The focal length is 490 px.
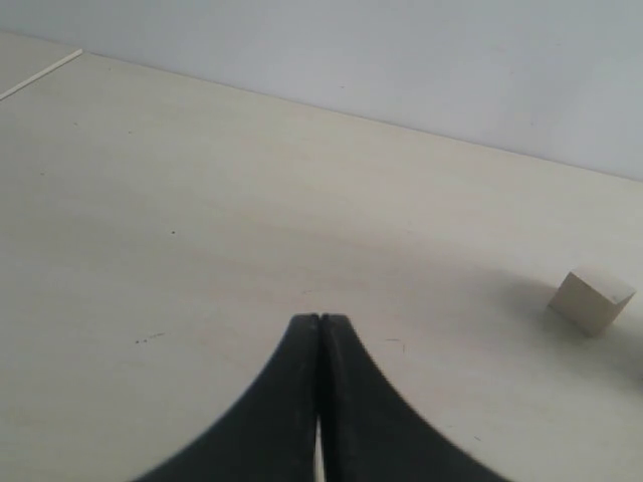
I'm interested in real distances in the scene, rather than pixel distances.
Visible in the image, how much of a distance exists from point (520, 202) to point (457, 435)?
327mm

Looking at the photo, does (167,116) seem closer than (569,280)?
No

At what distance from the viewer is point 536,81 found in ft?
2.000

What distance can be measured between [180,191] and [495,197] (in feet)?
1.125

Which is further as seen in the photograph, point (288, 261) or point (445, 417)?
point (288, 261)

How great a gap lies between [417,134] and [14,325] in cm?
50.8

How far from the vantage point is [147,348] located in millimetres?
320

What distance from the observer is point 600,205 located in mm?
588

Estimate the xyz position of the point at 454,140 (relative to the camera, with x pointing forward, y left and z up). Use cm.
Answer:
(66.6, -18.1, 10.6)

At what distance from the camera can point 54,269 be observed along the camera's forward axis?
14.16 inches

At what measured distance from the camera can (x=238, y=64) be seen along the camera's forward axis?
66.1 cm

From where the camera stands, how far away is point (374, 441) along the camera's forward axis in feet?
0.222

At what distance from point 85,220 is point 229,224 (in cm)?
11.6

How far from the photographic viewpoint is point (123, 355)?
0.313m

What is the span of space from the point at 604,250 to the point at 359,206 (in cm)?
25.5

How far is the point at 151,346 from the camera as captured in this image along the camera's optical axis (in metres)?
0.322

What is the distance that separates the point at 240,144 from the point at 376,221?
18.5 cm

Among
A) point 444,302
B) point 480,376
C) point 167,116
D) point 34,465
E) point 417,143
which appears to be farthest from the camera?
point 417,143

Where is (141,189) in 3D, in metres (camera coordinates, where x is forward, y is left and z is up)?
(0.456, 0.164, 0.027)

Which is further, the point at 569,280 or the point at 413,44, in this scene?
the point at 413,44

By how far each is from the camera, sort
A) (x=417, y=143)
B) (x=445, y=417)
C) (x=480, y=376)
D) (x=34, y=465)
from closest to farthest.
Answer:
(x=34, y=465) → (x=445, y=417) → (x=480, y=376) → (x=417, y=143)

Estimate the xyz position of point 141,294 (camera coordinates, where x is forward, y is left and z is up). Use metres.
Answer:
(0.355, 0.127, -0.054)

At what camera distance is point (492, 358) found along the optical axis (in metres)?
0.364
